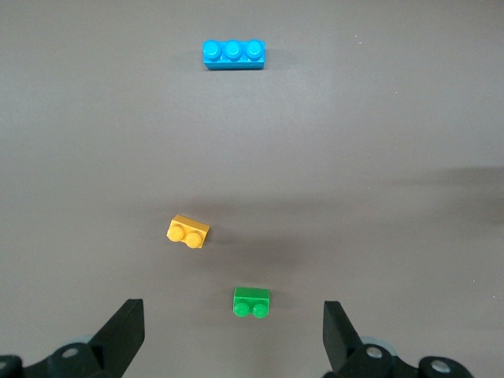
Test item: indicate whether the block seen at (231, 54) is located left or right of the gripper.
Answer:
left
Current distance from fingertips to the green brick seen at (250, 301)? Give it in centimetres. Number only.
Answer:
38.8
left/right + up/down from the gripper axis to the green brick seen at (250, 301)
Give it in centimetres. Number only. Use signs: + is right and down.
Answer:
[0.3, 15.9]
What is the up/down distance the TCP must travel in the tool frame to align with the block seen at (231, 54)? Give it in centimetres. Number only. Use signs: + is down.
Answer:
-24.2
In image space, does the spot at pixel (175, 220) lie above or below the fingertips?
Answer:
above
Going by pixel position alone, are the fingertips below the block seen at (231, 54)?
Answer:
yes
